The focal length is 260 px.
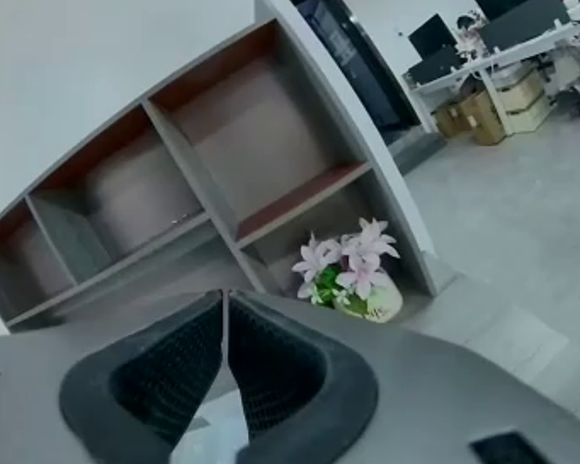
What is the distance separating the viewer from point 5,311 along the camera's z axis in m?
0.41

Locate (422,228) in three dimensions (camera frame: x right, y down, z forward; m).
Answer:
(0.306, 0.001, 0.594)

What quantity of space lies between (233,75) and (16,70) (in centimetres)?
61.0

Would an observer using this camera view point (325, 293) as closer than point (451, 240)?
Yes

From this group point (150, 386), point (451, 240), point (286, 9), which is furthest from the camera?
point (451, 240)

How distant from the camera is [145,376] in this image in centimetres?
6.7

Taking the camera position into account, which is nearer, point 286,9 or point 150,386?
point 150,386

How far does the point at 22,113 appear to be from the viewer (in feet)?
1.23

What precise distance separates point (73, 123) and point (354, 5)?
3.81 meters

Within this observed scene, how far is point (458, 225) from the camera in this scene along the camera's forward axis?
1987mm

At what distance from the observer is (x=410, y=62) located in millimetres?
2932

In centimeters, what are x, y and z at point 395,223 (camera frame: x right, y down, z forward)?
(18.2, -1.0, 45.0)

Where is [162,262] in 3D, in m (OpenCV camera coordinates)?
(-0.272, 0.076, 0.523)

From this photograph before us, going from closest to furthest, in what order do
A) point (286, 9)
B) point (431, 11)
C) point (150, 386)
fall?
1. point (150, 386)
2. point (286, 9)
3. point (431, 11)

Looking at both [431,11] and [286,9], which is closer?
[286,9]

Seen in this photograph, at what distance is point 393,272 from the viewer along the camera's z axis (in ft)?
1.85

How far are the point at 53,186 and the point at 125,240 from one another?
0.650 ft

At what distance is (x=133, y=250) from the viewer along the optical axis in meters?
0.46

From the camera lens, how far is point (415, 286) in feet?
1.72

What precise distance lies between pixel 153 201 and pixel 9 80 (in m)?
0.56

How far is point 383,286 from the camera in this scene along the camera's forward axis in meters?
0.42

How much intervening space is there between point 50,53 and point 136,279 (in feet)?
2.00

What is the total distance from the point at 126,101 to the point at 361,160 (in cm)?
48.8
